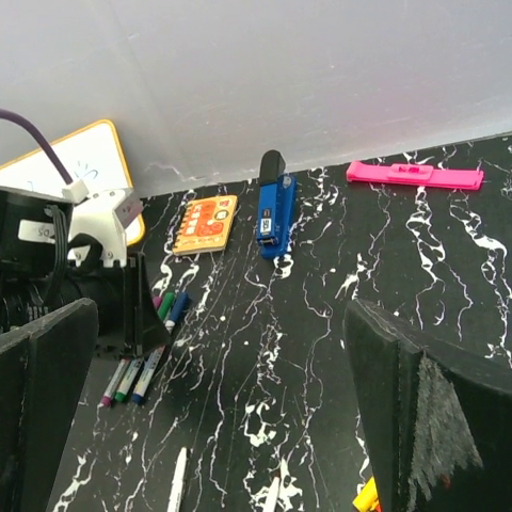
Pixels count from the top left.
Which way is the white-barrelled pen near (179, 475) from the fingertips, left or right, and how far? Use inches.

Roughly 1.9 in left for the white-barrelled pen near (179, 475).

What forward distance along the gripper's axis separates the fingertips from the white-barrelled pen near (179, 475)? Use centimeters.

Approx. 0.8 cm.

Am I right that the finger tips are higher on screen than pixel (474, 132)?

No.

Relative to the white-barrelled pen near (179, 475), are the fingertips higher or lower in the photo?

The fingertips are higher in the photo.

